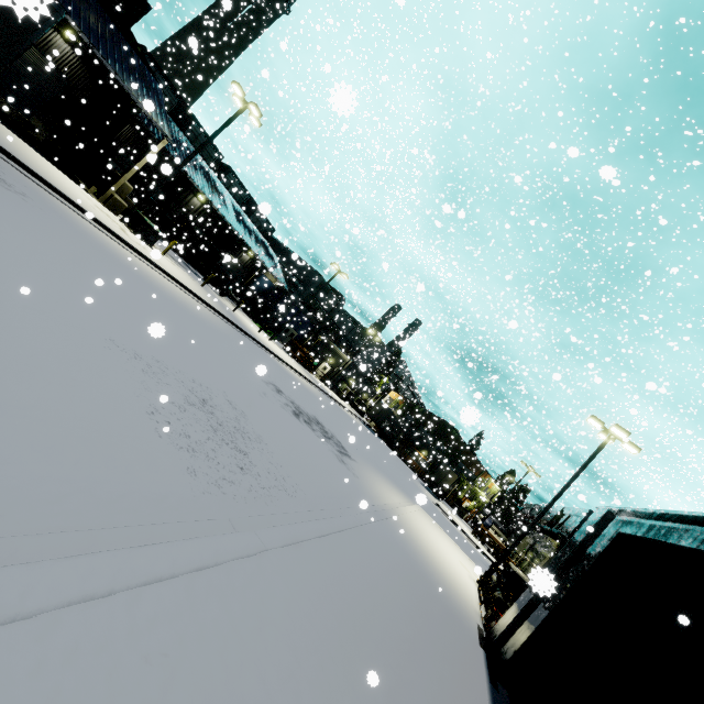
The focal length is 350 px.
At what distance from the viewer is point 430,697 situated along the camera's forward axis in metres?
5.08

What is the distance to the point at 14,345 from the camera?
179 inches

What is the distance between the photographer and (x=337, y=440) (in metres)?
19.5

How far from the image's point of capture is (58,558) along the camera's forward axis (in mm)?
2562

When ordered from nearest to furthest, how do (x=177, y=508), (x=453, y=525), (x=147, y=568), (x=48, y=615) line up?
1. (x=48, y=615)
2. (x=147, y=568)
3. (x=177, y=508)
4. (x=453, y=525)

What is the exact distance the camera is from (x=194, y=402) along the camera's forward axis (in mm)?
7781

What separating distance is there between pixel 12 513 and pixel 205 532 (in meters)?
2.04

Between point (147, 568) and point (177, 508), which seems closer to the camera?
point (147, 568)

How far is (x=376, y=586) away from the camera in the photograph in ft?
22.3

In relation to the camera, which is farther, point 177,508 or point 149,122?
point 149,122

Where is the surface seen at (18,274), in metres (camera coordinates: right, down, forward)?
(-5.85, -1.36, 6.17)

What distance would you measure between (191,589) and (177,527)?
0.98 meters

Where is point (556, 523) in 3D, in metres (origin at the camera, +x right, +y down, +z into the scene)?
(26.39, 22.13, 45.53)

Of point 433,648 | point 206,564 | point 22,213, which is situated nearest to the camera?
point 206,564

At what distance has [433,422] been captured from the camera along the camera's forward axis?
62.7m

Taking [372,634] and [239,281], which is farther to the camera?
[239,281]

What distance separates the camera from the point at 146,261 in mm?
17094

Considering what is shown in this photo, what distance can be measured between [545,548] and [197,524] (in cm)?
4952

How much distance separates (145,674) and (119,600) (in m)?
0.55

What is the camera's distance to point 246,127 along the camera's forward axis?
376 inches

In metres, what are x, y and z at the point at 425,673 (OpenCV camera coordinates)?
(1.15, 5.06, 5.54)

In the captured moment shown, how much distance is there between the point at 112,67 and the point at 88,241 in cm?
1291

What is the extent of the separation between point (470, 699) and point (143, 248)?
21.1 metres
